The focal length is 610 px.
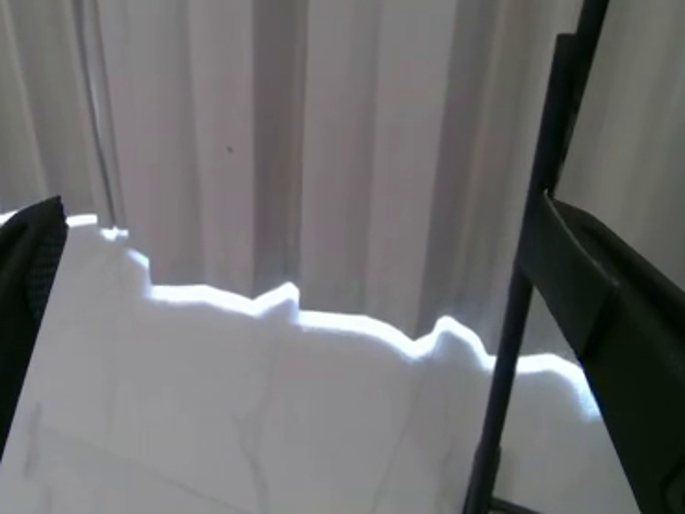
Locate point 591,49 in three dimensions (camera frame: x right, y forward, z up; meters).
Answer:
(0.223, 0.579, 0.189)

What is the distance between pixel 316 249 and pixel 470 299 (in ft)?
1.099

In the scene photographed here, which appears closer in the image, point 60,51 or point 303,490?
point 303,490

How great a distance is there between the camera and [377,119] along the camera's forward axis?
116.0cm

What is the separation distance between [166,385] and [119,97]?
67.5 cm

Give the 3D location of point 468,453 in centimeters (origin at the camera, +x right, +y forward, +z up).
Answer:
(21.1, 108.8, -33.6)

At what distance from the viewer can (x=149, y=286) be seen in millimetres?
1420

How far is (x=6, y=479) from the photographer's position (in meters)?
0.939

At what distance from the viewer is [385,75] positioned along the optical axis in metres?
1.116

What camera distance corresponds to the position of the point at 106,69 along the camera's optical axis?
52.33 inches

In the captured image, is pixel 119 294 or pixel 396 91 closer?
pixel 396 91

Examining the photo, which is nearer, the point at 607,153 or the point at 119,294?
the point at 607,153

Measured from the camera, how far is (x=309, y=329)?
1329 millimetres

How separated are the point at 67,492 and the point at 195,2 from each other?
3.003ft

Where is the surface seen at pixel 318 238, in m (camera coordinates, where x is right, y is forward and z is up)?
(-0.054, 1.323, 0.039)

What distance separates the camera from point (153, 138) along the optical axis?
4.349ft

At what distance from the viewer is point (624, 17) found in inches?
38.59

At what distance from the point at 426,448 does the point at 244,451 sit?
315 mm

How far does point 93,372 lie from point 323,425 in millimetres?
474

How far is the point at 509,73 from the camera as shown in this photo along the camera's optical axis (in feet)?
3.546

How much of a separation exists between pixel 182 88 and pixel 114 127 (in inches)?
11.08
